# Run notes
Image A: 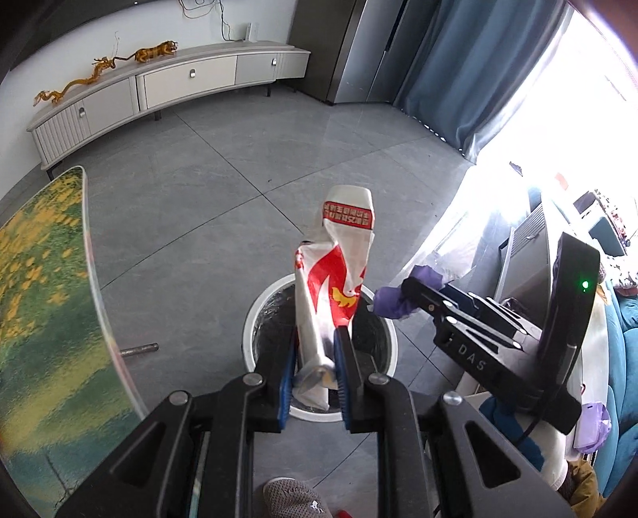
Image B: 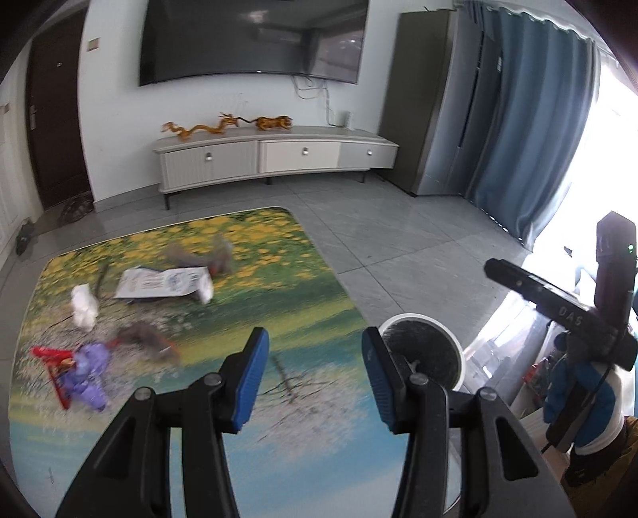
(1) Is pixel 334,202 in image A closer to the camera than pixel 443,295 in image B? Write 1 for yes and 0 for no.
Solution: 1
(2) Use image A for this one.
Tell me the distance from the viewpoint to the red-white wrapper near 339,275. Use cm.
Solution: around 13.4 centimetres
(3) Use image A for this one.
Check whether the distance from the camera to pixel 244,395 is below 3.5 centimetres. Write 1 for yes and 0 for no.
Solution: 0
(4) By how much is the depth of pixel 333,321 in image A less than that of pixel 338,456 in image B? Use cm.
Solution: 6.2 centimetres
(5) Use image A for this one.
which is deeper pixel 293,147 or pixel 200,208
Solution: pixel 293,147
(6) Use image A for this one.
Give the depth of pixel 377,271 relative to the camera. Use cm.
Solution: around 79.1 centimetres
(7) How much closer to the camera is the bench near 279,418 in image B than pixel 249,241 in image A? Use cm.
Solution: 53.3 centimetres
